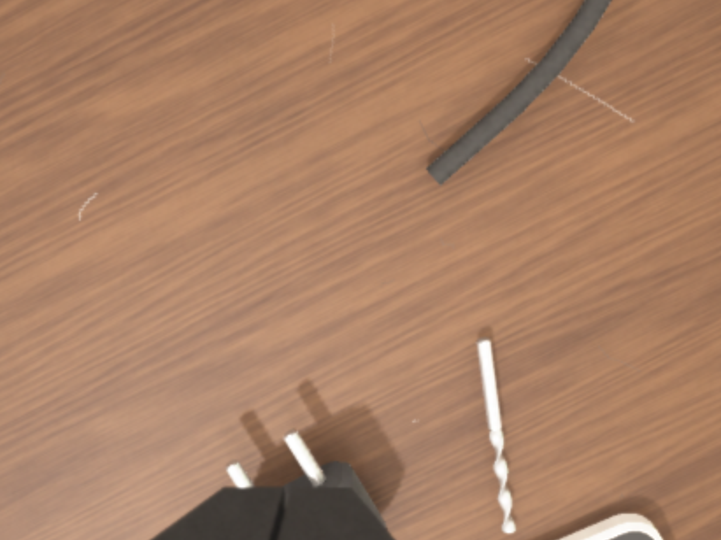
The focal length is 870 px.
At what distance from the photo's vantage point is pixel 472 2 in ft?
0.76

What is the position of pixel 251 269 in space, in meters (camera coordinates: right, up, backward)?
(-0.031, 0.000, -0.247)

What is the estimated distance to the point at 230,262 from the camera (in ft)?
0.81

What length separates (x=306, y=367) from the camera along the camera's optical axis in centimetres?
25.6

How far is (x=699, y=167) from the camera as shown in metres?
0.24

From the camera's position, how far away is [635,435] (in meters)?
0.27

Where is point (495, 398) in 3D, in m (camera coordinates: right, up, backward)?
(0.040, -0.038, -0.256)

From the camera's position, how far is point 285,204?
0.796ft

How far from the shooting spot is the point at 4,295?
24.6cm

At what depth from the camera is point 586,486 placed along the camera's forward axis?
0.27m

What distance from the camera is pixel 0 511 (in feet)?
0.86
